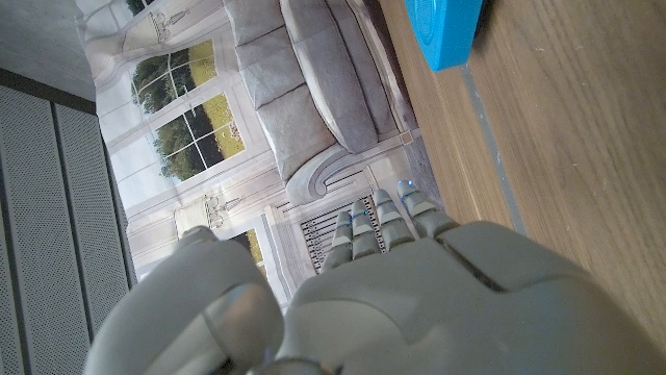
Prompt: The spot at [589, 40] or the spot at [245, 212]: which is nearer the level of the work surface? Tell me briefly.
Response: The spot at [589, 40] is lower.

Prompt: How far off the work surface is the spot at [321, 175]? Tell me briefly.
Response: It's 249mm up.

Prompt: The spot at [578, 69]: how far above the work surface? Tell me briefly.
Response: Its height is 0mm.

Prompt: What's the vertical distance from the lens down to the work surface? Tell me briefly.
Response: It's 145mm up.

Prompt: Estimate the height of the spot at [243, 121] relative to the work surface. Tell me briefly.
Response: Its height is 412mm.

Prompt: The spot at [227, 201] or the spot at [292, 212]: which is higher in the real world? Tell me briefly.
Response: It's the spot at [227, 201].

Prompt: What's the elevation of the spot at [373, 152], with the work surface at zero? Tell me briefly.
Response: It's 114mm up.

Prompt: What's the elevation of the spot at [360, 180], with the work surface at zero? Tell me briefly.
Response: Its height is 161mm.

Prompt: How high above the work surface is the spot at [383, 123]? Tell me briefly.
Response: Its height is 72mm.

